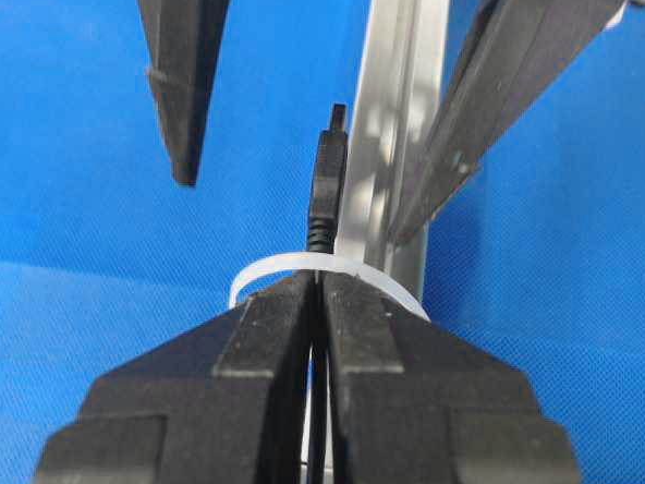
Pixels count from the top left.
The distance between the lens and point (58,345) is 23.6 centimeters.
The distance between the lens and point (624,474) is 21.5 centimeters.
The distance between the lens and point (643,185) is 26.7 centimeters.
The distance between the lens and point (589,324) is 24.0 centimeters.
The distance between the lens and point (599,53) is 29.8 centimeters.
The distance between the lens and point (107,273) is 24.9 centimeters.
